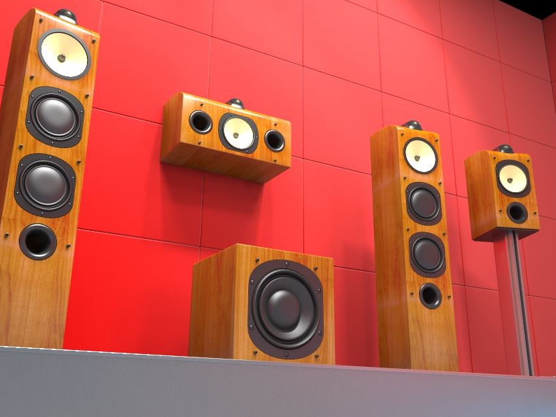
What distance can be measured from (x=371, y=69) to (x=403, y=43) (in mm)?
350

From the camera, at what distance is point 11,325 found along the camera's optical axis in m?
1.48

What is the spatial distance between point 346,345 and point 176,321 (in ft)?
2.65

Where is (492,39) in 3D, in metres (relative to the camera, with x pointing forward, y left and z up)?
(3.86, -1.38, 1.09)

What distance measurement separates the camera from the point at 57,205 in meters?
1.63

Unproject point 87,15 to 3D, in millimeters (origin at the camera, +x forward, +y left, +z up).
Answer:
(2436, 788, 799)

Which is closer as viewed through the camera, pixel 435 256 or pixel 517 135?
pixel 435 256

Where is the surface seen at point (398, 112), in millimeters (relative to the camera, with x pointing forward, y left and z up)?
(3231, -651, 518)

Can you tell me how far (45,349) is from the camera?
129 cm

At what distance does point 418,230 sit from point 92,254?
1.25 meters

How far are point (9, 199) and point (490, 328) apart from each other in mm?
2507

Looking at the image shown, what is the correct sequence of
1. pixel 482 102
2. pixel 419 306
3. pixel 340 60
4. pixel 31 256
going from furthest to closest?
pixel 482 102 → pixel 340 60 → pixel 419 306 → pixel 31 256

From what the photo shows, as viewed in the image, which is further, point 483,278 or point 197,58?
point 483,278

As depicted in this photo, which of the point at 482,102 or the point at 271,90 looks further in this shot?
the point at 482,102

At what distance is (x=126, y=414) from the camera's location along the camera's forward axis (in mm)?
1340

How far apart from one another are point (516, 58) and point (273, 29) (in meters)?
1.89

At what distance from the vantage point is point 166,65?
2568 millimetres

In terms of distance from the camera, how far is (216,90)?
2.66 metres

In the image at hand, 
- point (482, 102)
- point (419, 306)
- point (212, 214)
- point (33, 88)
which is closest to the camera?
point (33, 88)

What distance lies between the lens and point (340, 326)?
2666 millimetres

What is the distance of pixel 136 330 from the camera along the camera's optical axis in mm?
2194

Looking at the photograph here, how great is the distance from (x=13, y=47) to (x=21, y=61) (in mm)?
179

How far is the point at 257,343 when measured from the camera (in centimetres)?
175
